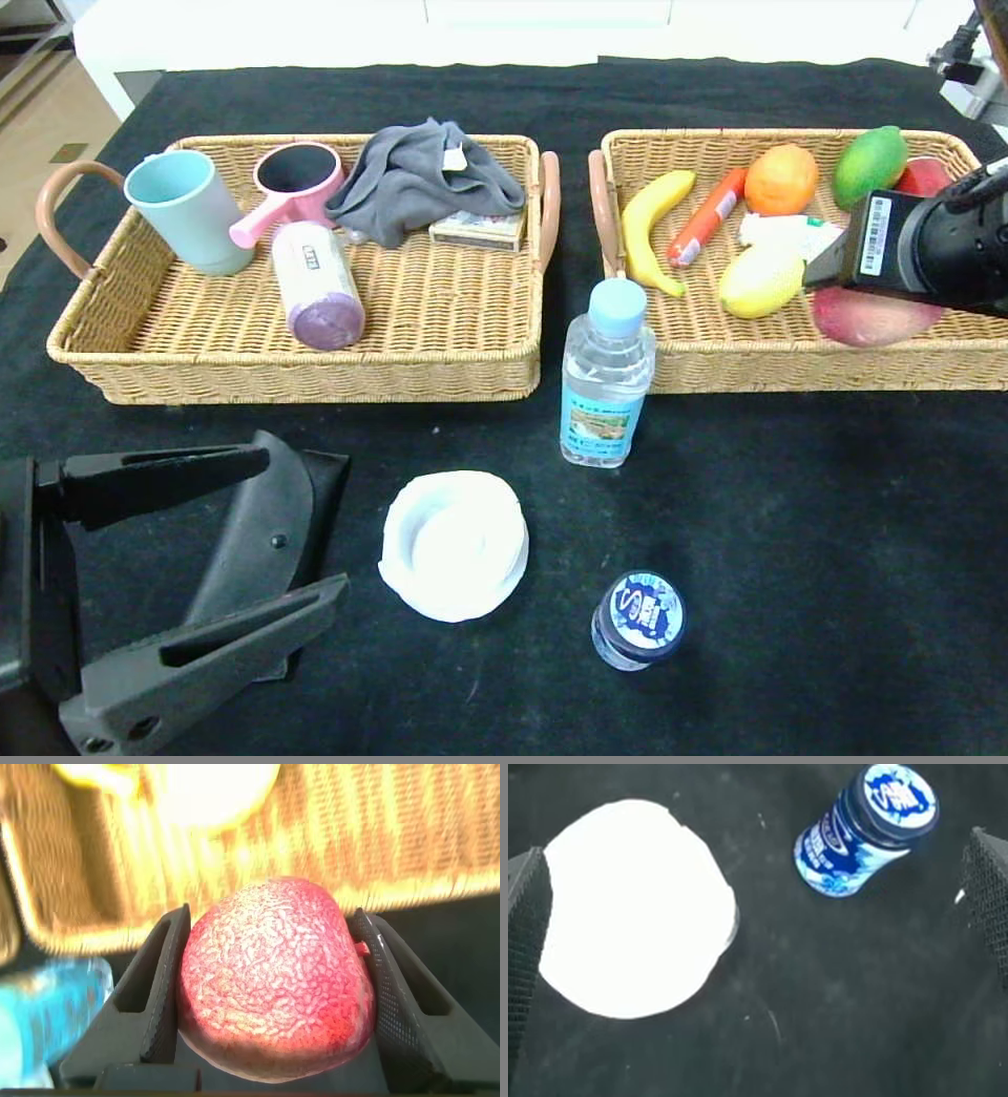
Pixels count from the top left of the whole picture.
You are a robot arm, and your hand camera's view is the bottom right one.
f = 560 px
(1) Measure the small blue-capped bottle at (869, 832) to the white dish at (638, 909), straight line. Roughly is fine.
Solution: 0.12 meters
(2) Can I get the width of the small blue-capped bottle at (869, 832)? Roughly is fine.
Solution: 0.04 meters
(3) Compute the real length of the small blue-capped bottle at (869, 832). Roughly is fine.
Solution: 0.09 meters
